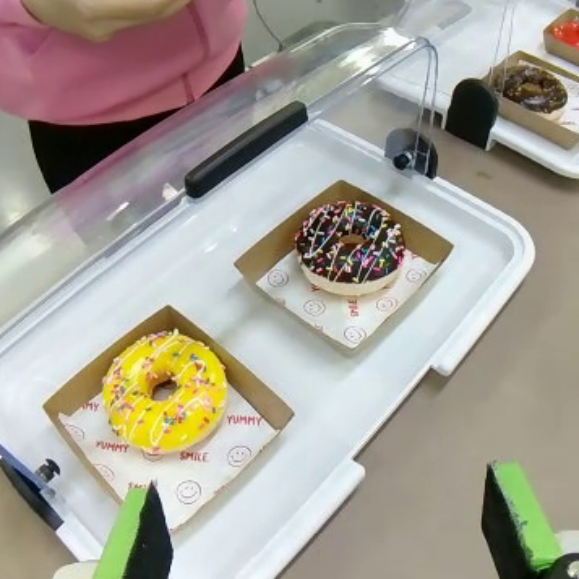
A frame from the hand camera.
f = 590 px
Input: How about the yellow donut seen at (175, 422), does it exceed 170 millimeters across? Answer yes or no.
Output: no
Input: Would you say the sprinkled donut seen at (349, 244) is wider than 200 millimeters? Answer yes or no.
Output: no
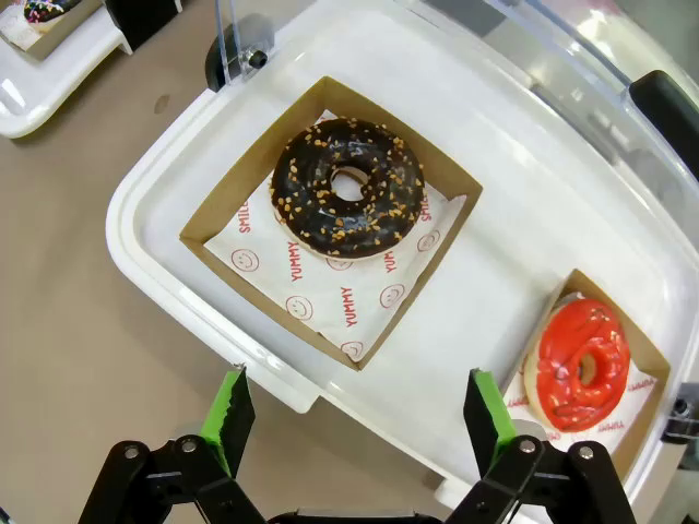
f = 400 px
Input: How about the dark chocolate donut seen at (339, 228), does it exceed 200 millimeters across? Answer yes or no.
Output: no
